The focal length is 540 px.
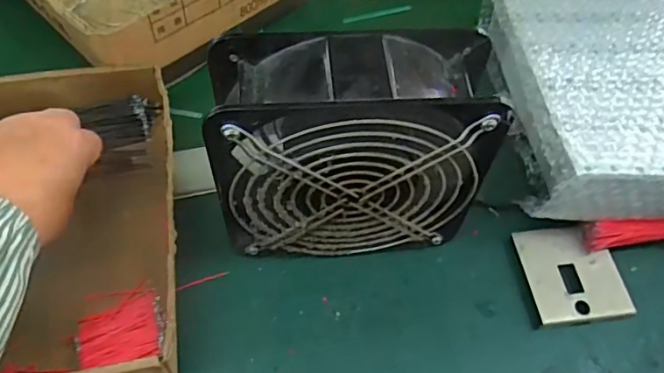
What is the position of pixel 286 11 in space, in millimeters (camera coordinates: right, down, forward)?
(-43, -167, 516)

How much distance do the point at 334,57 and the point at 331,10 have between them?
275 mm

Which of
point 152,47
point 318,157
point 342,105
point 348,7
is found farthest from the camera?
point 348,7

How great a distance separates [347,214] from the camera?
0.316 m

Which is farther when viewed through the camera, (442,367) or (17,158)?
(442,367)

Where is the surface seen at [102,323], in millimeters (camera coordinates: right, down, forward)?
(-139, 83, 327)

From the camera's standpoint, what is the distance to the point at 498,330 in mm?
344

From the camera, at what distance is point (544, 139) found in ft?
1.144

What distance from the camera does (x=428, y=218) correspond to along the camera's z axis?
13.06 inches

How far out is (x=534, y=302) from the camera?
1.142ft

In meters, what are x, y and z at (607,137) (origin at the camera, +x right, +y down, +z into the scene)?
(0.178, -0.032, 0.349)

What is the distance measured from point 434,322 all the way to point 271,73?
18.9 centimetres

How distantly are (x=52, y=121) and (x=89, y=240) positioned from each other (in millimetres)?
92

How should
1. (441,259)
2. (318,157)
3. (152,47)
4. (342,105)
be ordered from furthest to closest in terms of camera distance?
(152,47), (441,259), (318,157), (342,105)

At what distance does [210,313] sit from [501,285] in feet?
0.627

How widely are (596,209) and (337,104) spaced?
0.651 feet

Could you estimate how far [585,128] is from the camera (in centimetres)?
35.4

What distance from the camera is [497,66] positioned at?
48.2 centimetres

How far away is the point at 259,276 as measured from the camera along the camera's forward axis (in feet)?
1.162

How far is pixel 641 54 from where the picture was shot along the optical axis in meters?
0.415

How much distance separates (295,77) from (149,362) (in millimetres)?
163

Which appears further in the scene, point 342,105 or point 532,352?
point 532,352
